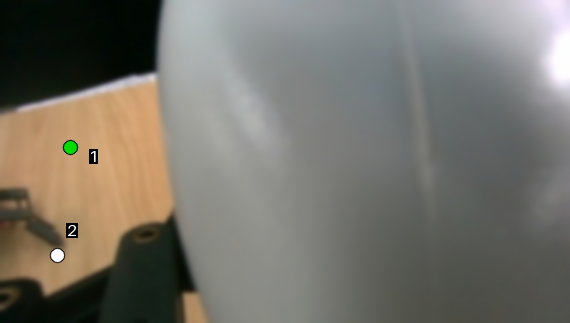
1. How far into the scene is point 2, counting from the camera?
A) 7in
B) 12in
B
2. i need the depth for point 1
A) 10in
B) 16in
B
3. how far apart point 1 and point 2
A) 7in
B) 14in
A
